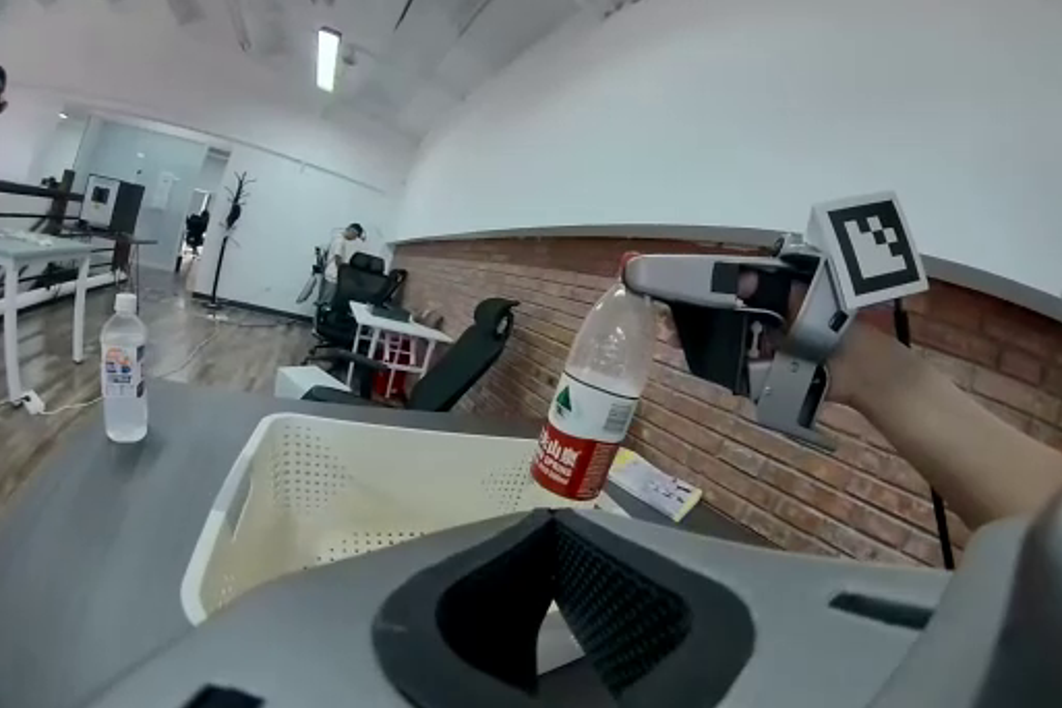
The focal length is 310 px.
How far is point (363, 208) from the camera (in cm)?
387.8
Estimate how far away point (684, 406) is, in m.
0.832
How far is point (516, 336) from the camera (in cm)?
148.5
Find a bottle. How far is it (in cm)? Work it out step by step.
Location: (588, 400)
Edges: (560, 379), (636, 405)
Size in the image = √((636 − 560)² + (405 − 379)²) = 80 px
Physical size ≈ 6.1 cm
Depth = focal length × physical size ÷ size in the image = 310 × 6.1 ÷ 80 = 23.6 cm
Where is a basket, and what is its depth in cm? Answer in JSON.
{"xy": [326, 493], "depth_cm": 30.7}
